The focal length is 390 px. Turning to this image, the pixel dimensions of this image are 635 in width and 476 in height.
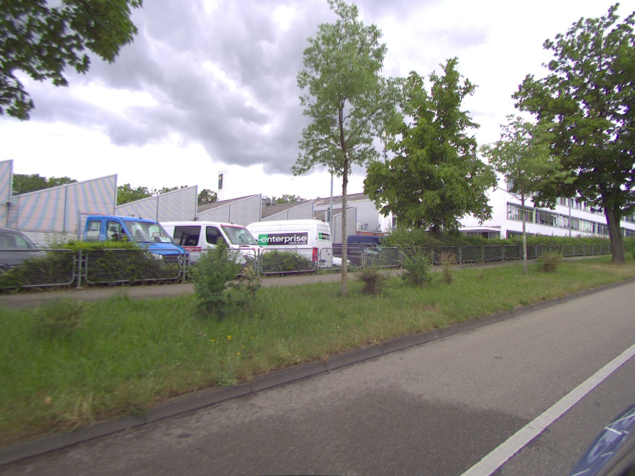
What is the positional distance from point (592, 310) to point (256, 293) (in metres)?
6.95

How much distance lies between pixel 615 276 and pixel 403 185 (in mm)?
10178

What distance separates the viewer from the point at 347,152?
8.60 metres

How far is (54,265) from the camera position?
870cm

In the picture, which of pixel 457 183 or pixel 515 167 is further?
pixel 457 183

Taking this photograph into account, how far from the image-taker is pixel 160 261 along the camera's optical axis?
1025 cm

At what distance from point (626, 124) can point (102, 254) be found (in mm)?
24641

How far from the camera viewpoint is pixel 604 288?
1191 centimetres

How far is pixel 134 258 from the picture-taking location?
32.3 feet

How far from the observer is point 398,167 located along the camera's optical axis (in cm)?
2094

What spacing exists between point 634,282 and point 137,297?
15574 millimetres

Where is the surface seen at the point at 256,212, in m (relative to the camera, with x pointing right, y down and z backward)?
(-8.11, -3.35, -52.00)

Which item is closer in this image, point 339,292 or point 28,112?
point 28,112

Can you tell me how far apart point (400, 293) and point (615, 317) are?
3975 millimetres

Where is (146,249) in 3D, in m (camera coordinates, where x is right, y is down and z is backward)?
(-5.22, 0.35, -11.80)

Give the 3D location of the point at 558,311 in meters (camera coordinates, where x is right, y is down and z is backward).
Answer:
(4.94, 1.45, -8.32)

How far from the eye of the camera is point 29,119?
186 inches

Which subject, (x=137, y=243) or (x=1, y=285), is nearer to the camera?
(x=1, y=285)

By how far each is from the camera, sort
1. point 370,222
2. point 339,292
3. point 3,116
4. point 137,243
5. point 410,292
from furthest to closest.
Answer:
point 370,222 > point 137,243 > point 410,292 > point 339,292 > point 3,116

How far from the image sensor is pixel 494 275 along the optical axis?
40.9 ft

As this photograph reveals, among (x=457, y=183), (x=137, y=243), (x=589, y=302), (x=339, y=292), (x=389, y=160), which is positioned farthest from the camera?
(x=389, y=160)

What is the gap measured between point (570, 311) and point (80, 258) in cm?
1074

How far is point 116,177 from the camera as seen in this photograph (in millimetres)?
41193
